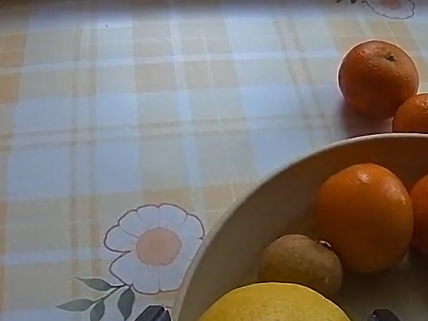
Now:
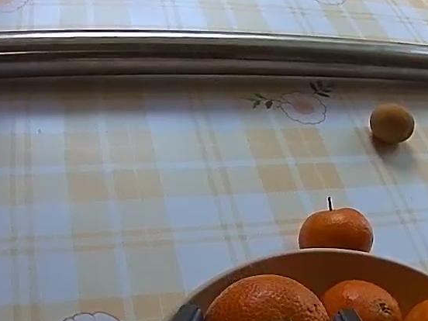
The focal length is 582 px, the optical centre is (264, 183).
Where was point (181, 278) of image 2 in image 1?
[257, 168]
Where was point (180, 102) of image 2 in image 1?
out of view
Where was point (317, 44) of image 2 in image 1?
out of view
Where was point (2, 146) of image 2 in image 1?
[66, 42]
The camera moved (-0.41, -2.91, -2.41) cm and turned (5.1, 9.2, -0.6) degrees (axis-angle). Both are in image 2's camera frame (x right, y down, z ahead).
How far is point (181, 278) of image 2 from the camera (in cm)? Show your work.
Match in image 1: (257, 168)
Lens distortion: small
With the camera's turn undone = (257, 168) rotated by (-5.1, -9.2, 0.6) degrees = (162, 220)
Parallax in y = 220 - 278 = -58 px
Pixels from centre = 220 - 183 = 37 px
Depth = (focal length * move down - pixels from centre * move ahead) / parallax = (582 * (-2.91) - 37 * (-2.41)) / (-58) = (-1693.62 - (-89.17)) / (-58) = -1604.45 / (-58) = 27.7 cm
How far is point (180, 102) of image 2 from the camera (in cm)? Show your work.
Match in image 1: out of view, so can't triangulate
Depth by eye ~ 34.7 cm
